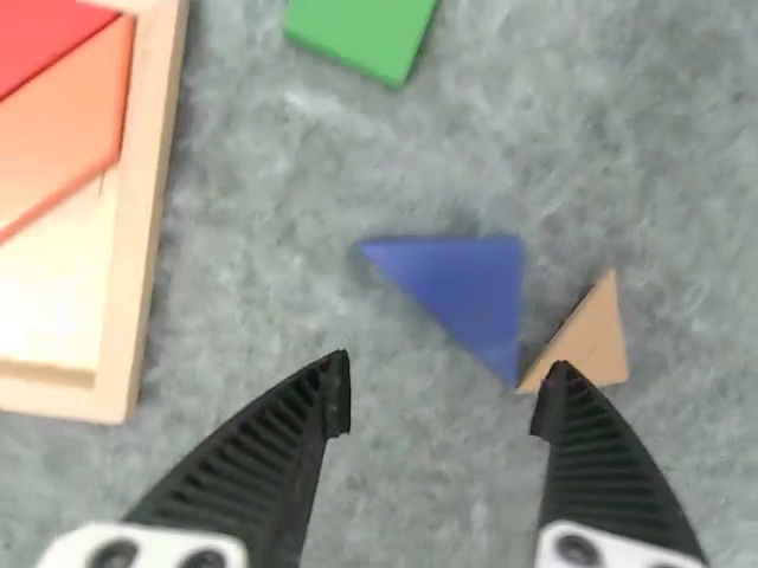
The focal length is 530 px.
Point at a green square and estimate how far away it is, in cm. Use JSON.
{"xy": [363, 33], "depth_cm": 14.1}
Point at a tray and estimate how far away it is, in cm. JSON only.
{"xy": [143, 238], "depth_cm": 14.6}
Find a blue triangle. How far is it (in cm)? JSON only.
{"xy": [456, 290], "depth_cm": 16.0}
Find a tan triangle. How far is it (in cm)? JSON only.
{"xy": [588, 336], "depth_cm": 16.8}
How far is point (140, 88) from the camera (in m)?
0.14
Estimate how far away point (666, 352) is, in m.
0.18
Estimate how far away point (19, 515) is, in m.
0.17
